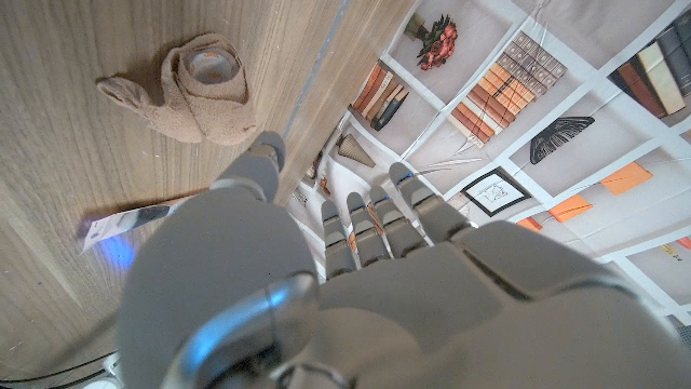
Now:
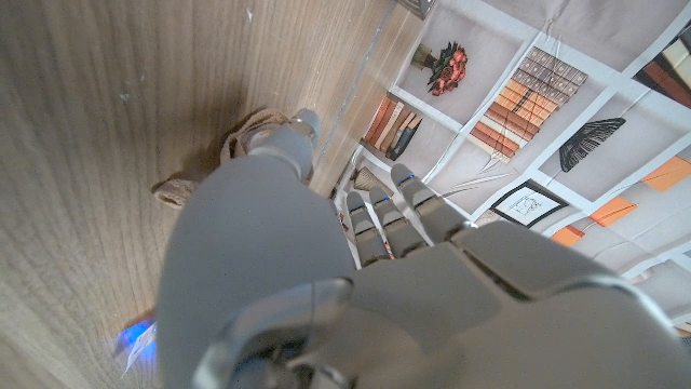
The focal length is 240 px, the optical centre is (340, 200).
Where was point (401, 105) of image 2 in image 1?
[390, 75]
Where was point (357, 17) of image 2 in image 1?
out of view
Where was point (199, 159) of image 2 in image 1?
[143, 66]
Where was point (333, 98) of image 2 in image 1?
[302, 47]
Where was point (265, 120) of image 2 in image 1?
[211, 44]
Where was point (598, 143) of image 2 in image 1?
[567, 139]
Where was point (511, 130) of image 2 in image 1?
[489, 115]
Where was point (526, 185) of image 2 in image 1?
[495, 172]
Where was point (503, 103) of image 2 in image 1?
[485, 86]
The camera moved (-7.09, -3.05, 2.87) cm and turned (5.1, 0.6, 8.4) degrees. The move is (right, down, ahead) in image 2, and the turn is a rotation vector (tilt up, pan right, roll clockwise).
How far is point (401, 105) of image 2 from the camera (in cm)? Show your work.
In image 1: (390, 75)
Lens distortion: small, but non-square pixels can throw off triangulation
Depth ≈ 59.1 cm
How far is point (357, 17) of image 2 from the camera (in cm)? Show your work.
In image 1: out of view, so can't triangulate
Depth ≈ 23.8 cm
